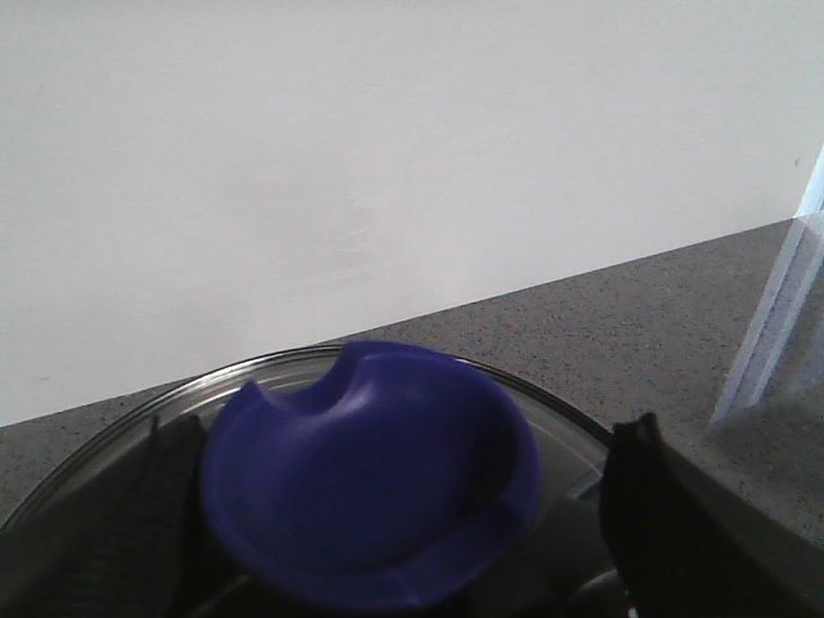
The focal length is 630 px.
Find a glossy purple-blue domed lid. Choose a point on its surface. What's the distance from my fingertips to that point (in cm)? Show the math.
Where the fingertips would meet: at (410, 463), depth ≈ 11.6 cm
Glossy purple-blue domed lid: at (365, 489), depth ≈ 12.0 cm
Ahead = object depth - fingertip depth = 12.0 - 11.6 = 0.4 cm
Right of the fingertips ≈ -0.9 cm
Down from the fingertips ≈ 0.6 cm
Straight-line distance = √(ahead² + right² + down²) = √(0.4² + (-0.9)² + 0.6²) = 1.2 cm
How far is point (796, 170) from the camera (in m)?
0.608
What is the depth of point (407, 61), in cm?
37.5
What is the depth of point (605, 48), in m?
0.438
